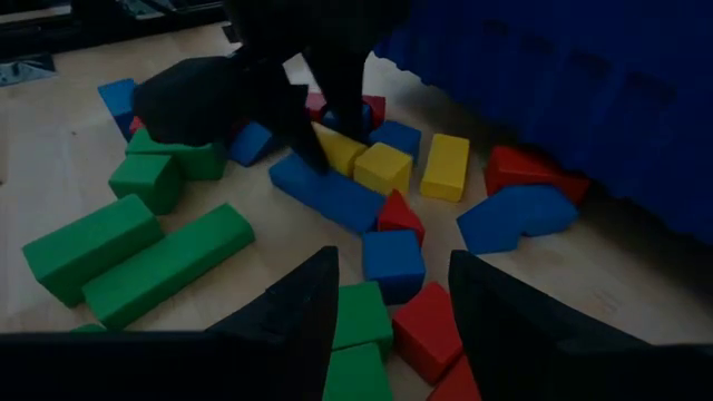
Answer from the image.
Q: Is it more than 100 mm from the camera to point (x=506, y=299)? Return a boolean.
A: False
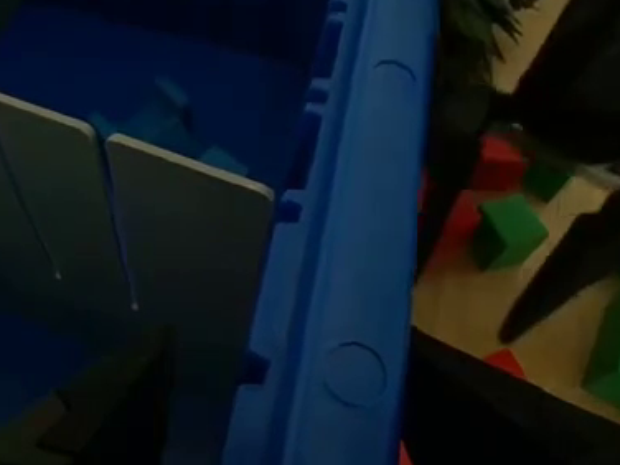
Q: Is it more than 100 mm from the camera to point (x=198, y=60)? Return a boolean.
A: True
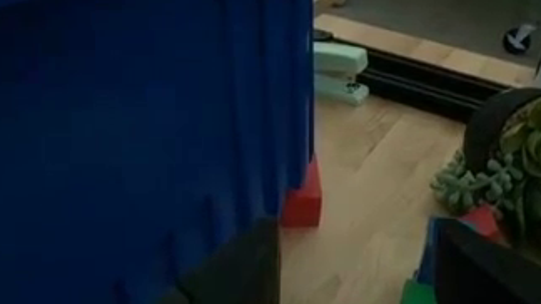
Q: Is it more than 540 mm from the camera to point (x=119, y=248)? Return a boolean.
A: False
